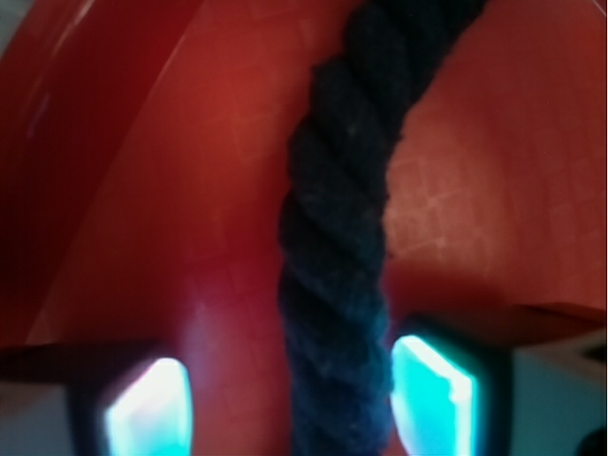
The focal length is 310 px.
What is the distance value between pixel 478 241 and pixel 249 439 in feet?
0.192

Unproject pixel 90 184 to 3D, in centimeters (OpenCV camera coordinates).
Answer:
(-3.4, -0.8, 5.2)

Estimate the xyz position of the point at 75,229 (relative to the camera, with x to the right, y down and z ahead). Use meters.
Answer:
(-0.038, -0.001, 0.053)

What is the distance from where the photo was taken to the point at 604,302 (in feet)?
0.200

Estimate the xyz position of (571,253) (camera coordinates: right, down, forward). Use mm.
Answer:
(58, 4, 59)

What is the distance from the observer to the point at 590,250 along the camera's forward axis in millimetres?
59

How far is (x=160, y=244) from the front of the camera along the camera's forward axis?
0.055 metres

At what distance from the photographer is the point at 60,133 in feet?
0.146

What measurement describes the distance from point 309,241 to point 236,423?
0.040 metres

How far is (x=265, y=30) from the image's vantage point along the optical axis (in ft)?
0.170

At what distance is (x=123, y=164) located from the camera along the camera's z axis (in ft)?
0.174

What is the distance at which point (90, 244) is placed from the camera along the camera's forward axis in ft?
0.178

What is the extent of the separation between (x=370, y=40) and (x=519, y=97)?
1.33 inches

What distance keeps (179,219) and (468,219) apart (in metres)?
0.053

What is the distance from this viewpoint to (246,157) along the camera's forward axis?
0.177 ft

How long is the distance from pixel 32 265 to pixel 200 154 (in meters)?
0.034

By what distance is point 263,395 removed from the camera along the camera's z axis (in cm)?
5.9

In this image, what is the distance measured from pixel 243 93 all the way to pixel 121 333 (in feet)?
0.159
